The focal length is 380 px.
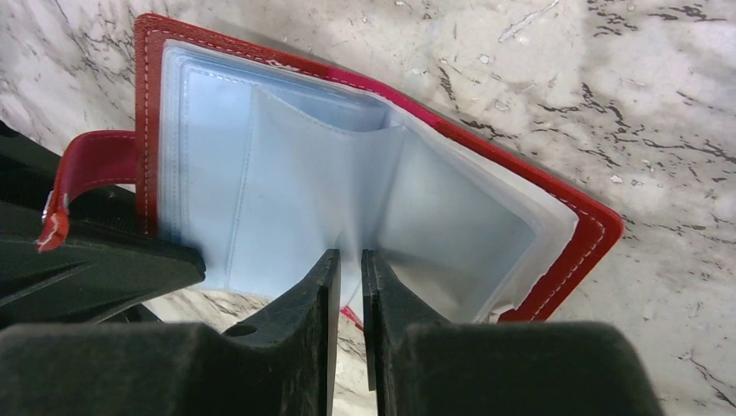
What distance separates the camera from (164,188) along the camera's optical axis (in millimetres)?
135

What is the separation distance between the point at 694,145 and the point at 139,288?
180 millimetres

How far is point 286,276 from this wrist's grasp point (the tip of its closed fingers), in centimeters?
3.1

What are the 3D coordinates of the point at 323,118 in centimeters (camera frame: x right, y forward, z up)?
(-1.6, 12.3, 3.0)

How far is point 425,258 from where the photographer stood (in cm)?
13.7

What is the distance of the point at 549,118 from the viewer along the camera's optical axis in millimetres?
104

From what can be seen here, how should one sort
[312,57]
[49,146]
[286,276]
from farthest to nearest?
[49,146] > [286,276] > [312,57]

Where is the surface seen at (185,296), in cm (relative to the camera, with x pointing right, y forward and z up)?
(-12.7, 25.5, -5.9)

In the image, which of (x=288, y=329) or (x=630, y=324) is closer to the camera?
(x=288, y=329)

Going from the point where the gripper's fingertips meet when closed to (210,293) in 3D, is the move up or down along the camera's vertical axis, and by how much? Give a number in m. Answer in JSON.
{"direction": "down", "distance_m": 0.034}

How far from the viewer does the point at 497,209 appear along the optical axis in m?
0.116

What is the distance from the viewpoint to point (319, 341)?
0.267 ft

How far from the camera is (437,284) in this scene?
0.137 metres

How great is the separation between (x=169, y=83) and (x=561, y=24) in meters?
0.113

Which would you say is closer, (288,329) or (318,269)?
(288,329)

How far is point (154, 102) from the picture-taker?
12.0cm

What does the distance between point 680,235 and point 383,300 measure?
0.081 meters

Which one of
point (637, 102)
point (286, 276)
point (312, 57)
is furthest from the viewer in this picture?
point (286, 276)

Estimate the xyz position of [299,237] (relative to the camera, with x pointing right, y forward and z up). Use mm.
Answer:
(-28, 148, -10)

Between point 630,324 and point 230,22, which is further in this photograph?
point 230,22

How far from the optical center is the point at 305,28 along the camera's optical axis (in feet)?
0.433

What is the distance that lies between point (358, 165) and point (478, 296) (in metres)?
0.062

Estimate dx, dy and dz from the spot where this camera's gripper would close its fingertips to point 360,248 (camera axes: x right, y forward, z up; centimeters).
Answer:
(0.3, 0.1, 0.3)

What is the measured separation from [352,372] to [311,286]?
0.359 feet

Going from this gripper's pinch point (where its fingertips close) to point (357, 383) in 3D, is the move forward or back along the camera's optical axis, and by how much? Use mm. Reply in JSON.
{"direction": "forward", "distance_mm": 45}

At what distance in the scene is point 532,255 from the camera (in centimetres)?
11.5

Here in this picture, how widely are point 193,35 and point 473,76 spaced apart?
8.4 cm
